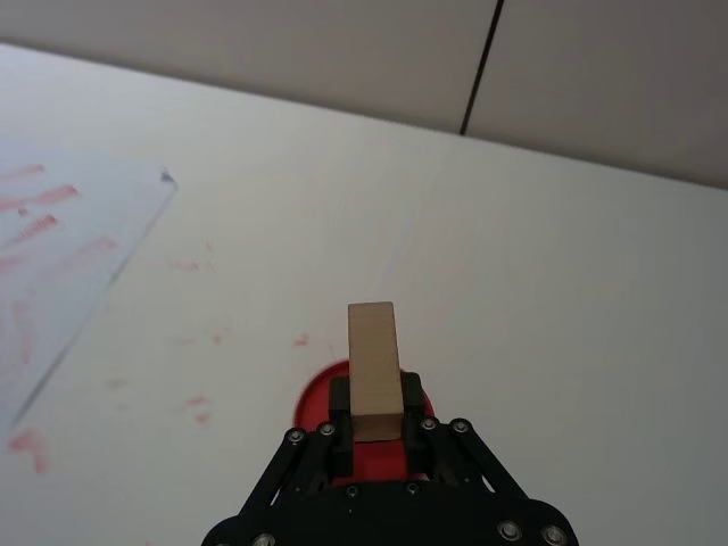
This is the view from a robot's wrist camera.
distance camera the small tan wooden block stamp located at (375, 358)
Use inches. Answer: Roughly 6.5 in from the viewpoint.
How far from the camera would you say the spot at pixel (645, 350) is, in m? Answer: Approximately 0.250 m.
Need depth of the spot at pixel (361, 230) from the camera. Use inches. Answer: 11.5 in or so.
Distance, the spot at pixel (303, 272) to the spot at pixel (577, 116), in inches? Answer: Approximately 9.4 in.
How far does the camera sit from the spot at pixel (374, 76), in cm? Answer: I'd say 34.8 cm.
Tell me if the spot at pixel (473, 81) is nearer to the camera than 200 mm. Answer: nope
